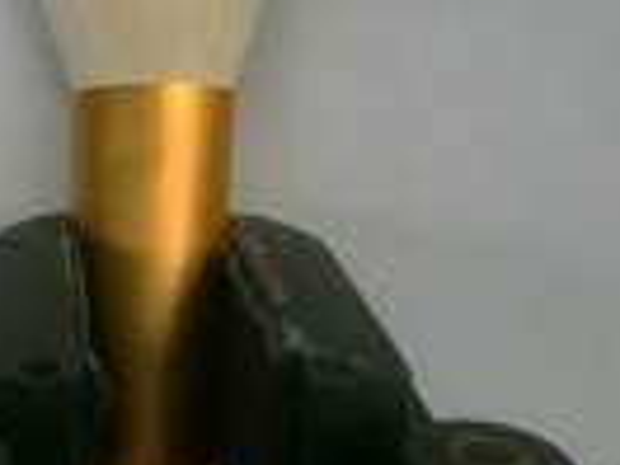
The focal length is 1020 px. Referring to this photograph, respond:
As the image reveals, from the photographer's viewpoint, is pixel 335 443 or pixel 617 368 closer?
pixel 335 443

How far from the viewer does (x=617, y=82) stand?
0.114 metres

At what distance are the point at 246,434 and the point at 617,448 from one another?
45 millimetres

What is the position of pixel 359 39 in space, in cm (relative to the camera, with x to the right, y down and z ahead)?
(0.4, -1.9, 11.0)

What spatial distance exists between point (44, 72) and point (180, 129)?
0.078 feet

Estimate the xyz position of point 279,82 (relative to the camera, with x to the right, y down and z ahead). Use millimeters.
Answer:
(-4, -15, 108)

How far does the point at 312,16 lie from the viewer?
0.109 metres

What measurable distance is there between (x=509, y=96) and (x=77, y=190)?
0.046 m

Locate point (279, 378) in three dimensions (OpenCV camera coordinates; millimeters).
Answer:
(-2, 11, 77)

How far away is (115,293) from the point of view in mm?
89

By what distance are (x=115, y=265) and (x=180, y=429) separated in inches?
0.64

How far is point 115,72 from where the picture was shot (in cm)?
8.7

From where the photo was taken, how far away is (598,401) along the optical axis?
0.112 metres

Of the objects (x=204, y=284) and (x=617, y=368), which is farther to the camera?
(x=617, y=368)

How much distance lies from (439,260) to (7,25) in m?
0.050

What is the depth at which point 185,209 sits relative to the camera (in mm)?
89

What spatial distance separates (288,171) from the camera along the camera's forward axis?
0.353ft

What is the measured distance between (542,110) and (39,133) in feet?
0.167

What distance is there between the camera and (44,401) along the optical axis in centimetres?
7.2

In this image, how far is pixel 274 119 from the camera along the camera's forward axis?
10.8 cm
